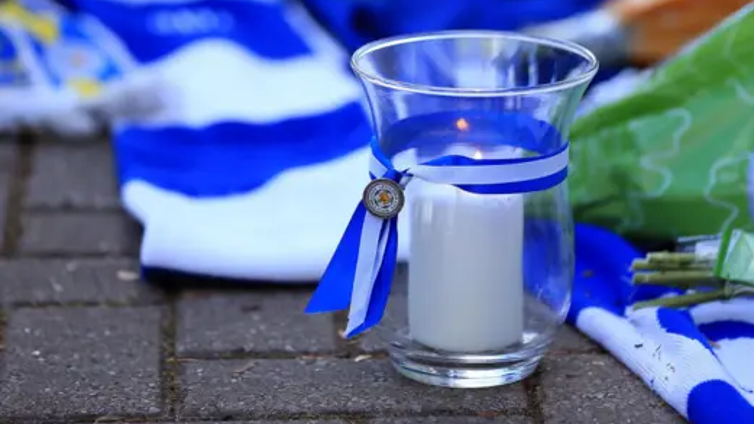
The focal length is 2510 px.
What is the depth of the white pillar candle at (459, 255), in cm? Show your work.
Endpoints: (451, 185), (451, 352)
Real size ~ 6.9 cm
Size in pixels = 352 - 185 = 167 px
Distance from the camera = focal length * real size / size in pixels = 2510 * 6.9 / 167 = 103.7 cm
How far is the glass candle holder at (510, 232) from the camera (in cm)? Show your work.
Endpoints: (474, 31), (474, 387)
Real size ~ 14.9 cm
Size in pixels = 387 - 31 = 356 px
Distance from the camera = focal length * real size / size in pixels = 2510 * 14.9 / 356 = 105.1 cm
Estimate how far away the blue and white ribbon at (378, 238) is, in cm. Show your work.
Endpoints: (305, 309), (546, 124)
Real size ~ 12.6 cm
Size in pixels = sqrt((546 - 305)**2 + (309 - 124)**2) = 304 px
Distance from the camera = focal length * real size / size in pixels = 2510 * 12.6 / 304 = 104.0 cm
